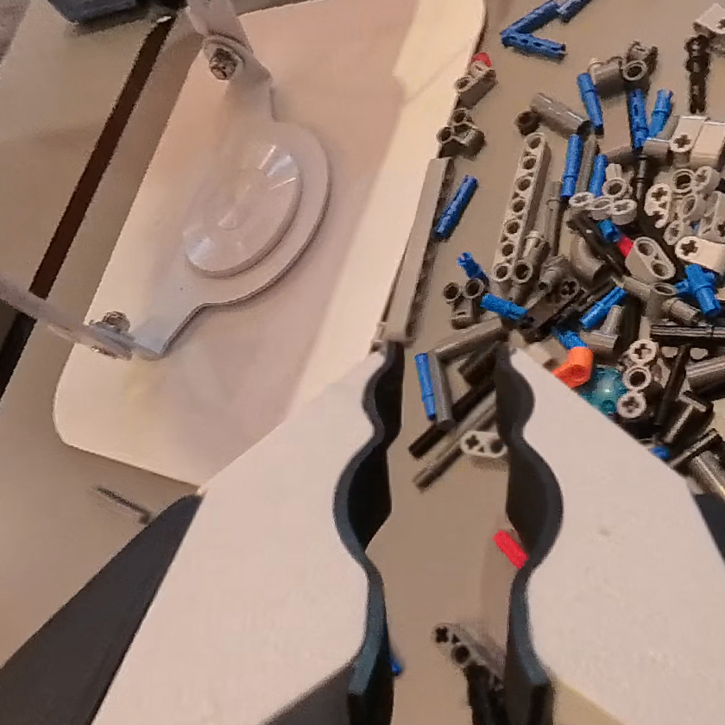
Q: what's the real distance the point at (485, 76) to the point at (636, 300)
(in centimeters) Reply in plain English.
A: Somewhere around 11.5 centimeters.
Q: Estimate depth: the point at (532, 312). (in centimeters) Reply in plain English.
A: Roughly 21.1 centimeters from the viewpoint.
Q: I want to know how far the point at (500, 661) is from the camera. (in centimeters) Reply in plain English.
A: The depth is 18.2 centimeters.
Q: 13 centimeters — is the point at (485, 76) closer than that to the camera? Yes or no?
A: No.
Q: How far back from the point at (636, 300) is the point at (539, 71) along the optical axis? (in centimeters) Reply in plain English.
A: 6.0 centimeters more distance.
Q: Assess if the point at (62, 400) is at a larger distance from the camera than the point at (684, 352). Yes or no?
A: Yes.
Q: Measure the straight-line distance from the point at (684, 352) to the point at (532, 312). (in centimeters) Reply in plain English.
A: They're about 4.8 centimeters apart.
